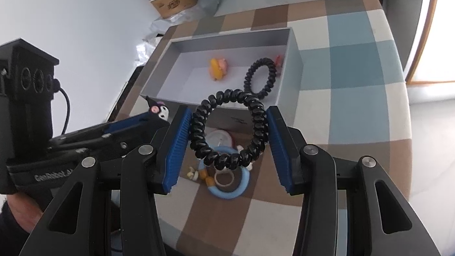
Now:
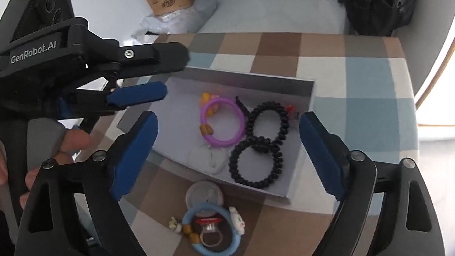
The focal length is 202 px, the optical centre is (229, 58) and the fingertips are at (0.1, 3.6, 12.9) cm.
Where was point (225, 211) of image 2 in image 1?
[235, 151]
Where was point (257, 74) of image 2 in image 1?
[247, 32]
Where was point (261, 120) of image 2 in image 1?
[258, 75]
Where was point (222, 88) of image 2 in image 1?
[224, 52]
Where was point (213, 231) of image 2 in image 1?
[225, 172]
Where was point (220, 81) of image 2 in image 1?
[221, 47]
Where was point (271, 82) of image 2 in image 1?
[258, 36]
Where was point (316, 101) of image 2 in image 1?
[302, 54]
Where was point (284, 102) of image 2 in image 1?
[272, 54]
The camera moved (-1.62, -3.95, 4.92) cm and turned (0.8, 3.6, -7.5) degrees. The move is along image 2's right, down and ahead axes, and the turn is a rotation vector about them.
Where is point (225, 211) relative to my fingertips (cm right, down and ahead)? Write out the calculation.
In image 1: (235, 151)
Lens distortion: too large to triangulate
Depth ≈ 14.1 cm
Right of the camera ≈ -0.3 cm
Down from the camera ≈ 13.5 cm
Offset = (right, down, depth) − fingertips = (-0.3, 13.5, 14.1) − (0.1, 3.6, 12.9) = (-0.4, 9.9, 1.2) cm
Is that point where the fingertips would close? no
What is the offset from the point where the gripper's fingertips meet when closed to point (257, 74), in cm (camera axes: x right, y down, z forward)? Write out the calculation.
In image 1: (247, 32)
Lens distortion: small
Without the rotation = (247, 32) rotated by (-0.8, -3.6, 7.5) degrees = (237, 37)
Shift in y = 37 − 74 = -37 px
Pixels from centre = 37 − 58 = -21 px
Depth = (focal length × move down − pixels from centre × move ahead) ÷ shift = (202 × (-3.95) − (-21) × 4.92) ÷ (-37) = (-797.9 − (-103.32)) ÷ (-37) = -694.58 ÷ (-37) = 18.8 cm
Right of the camera = (x − centre x) × depth ÷ focal length = (257 − 229) × 18.8 ÷ 202 = 2.6 cm
Down from the camera = (y − centre y) × depth ÷ focal length = (74 − 58) × 18.8 ÷ 202 = 1.5 cm
Offset = (right, down, depth) − fingertips = (2.6, 1.5, 18.8) − (0.1, 3.6, 12.9) = (2.5, -2.1, 5.9) cm
Is that point where the fingertips would close? no
